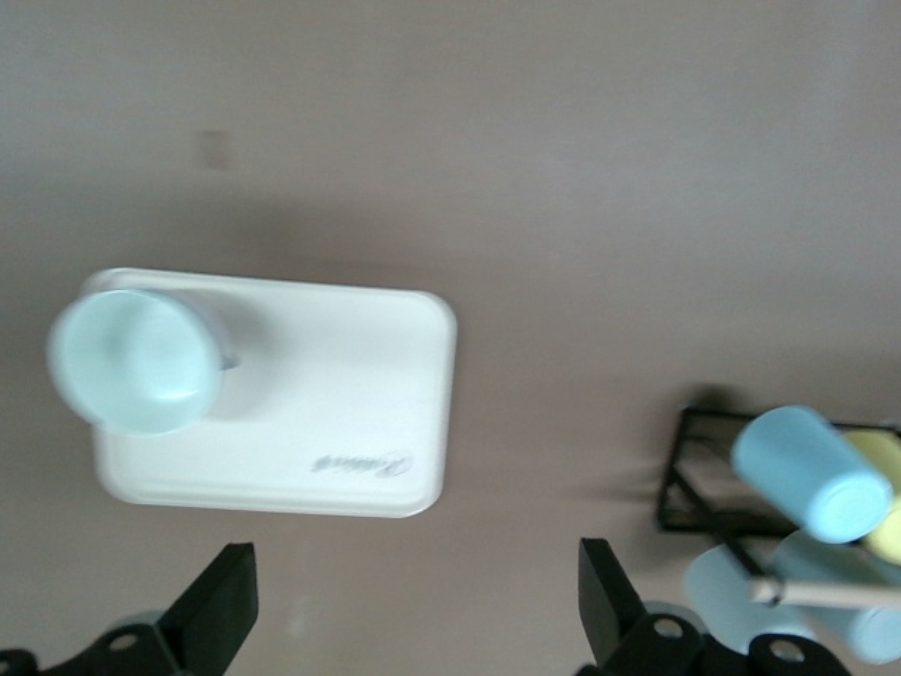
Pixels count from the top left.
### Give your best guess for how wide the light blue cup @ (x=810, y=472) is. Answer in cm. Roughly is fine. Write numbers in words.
Seven centimetres

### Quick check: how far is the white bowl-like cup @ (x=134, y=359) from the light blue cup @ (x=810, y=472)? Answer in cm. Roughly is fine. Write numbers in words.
Fifty-three centimetres

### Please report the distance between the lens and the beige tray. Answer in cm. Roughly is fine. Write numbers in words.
Fifty-one centimetres

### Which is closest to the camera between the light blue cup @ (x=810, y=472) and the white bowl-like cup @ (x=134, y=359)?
The light blue cup

